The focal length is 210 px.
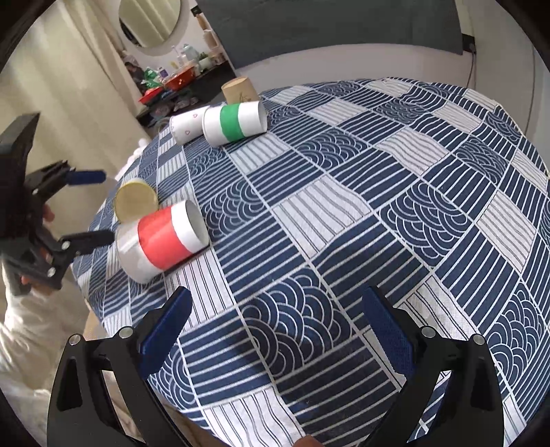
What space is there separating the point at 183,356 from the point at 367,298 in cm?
17.0

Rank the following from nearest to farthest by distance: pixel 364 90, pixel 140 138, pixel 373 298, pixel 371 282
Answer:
pixel 373 298
pixel 371 282
pixel 364 90
pixel 140 138

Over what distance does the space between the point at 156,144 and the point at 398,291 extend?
2.242 ft

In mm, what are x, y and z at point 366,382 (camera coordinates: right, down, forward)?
(63, 105, 105)

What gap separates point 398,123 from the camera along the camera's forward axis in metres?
0.232

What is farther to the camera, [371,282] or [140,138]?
[140,138]

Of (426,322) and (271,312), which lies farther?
(271,312)

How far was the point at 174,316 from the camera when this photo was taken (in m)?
0.089

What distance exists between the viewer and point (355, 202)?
189mm

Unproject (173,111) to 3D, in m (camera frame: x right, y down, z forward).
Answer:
(-0.585, -0.676, 0.988)

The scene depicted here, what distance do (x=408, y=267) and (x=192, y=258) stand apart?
21.3 cm

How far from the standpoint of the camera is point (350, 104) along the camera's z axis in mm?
295

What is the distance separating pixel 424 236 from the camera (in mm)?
145

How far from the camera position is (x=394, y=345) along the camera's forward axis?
69 millimetres

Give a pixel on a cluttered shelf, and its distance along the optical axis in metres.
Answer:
(168, 83), 0.750 metres

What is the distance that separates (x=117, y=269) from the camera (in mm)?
271

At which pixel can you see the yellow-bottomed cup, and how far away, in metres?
(136,203), 0.280 metres

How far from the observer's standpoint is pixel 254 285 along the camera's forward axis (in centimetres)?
18.0

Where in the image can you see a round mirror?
(151, 24)

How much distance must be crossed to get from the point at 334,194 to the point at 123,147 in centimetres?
137.6
